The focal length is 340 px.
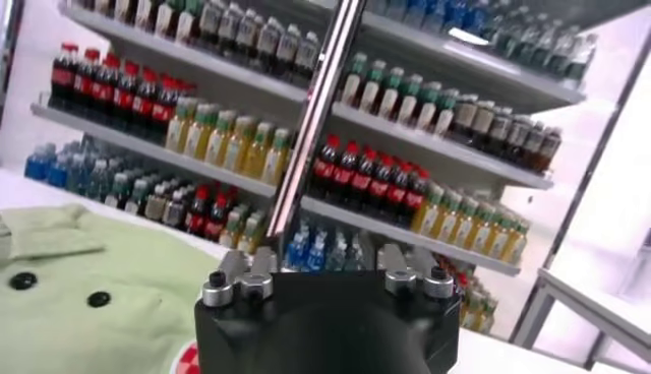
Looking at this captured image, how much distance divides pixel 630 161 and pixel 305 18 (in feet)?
6.148

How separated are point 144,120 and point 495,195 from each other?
151.1cm

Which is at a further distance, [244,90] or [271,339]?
[244,90]

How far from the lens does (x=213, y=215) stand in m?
1.226

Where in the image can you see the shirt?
(82, 306)

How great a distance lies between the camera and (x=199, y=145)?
120.4cm

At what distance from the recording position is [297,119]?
4.923ft

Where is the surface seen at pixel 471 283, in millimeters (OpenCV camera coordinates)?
(586, 379, 1386)

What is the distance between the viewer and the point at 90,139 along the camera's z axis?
4.811ft

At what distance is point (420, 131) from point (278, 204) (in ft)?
1.911

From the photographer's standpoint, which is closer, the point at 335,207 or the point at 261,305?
the point at 261,305

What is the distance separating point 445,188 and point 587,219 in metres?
1.128

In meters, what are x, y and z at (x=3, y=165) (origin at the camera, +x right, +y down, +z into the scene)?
(-1.718, -0.137, 1.766)

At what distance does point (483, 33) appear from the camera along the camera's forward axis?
1.237m

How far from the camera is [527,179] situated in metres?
1.257

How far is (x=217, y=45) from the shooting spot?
46.70 inches

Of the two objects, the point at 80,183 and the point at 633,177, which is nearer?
the point at 80,183

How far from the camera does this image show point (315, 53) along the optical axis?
120.2cm
